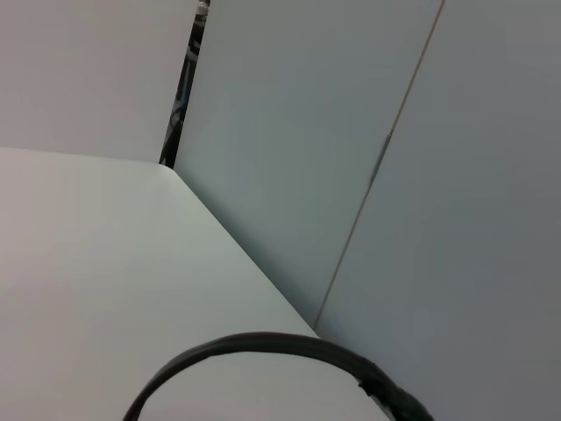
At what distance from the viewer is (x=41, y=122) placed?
2.258 feet

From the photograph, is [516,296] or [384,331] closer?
[516,296]

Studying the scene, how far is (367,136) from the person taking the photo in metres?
0.487

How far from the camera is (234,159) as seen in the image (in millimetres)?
677

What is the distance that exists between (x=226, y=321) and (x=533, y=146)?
0.966ft

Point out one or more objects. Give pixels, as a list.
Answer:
- handle [262,341]

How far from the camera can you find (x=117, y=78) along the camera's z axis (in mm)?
708

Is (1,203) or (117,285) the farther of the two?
(1,203)

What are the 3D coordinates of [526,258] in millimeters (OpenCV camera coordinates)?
(163, 32, 364)

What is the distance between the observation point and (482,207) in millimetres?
392

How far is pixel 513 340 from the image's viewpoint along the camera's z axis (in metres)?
0.371

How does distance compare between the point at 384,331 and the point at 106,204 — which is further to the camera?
the point at 106,204

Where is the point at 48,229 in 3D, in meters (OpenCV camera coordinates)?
(-0.238, 0.018, 0.536)

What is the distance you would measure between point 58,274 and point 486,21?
1.337ft

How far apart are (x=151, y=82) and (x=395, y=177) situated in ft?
1.376

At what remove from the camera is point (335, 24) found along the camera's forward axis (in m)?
0.524

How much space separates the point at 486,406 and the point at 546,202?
15.3 centimetres

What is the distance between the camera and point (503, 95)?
0.380 m
